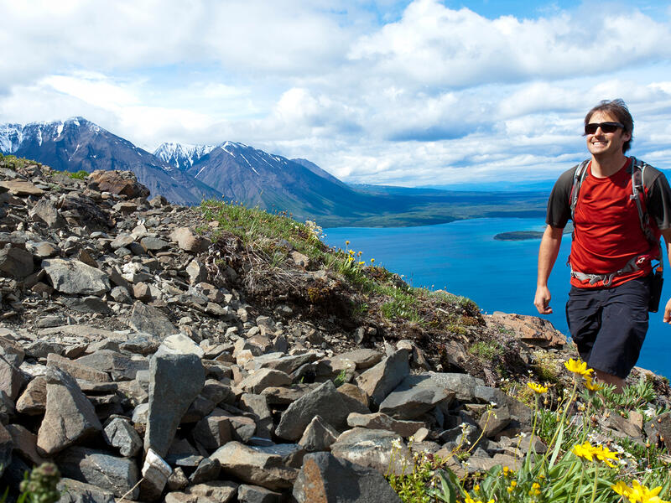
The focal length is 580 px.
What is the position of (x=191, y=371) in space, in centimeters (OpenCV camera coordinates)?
(-82, 69, 342)

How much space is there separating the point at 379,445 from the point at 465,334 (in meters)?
4.72

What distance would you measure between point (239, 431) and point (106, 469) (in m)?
0.79

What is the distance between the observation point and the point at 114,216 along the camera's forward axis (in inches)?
350

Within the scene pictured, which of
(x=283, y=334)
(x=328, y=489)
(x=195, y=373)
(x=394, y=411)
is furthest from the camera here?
(x=283, y=334)

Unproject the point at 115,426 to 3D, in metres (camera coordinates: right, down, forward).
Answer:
(-1.17, 0.94, 3.20)

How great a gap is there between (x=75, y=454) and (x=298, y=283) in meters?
4.34

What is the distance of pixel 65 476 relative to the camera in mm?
2944

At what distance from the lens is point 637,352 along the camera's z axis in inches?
169

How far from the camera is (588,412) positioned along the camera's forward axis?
3.67 metres

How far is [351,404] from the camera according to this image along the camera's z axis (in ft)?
13.4

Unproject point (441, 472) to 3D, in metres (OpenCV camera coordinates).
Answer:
(0.60, 1.24, 3.22)

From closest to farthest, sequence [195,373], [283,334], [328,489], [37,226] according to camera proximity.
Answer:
1. [328,489]
2. [195,373]
3. [283,334]
4. [37,226]

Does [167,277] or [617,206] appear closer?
[617,206]

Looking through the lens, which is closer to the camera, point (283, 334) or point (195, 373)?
point (195, 373)

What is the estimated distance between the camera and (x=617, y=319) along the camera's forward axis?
432 cm

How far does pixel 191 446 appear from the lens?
334cm

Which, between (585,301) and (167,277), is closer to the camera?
(585,301)

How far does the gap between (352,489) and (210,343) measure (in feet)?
9.91

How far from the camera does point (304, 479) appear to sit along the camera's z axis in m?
2.89

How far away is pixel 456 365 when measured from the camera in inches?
277

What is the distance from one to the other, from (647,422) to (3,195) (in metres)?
8.25

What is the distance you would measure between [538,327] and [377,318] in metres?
4.70
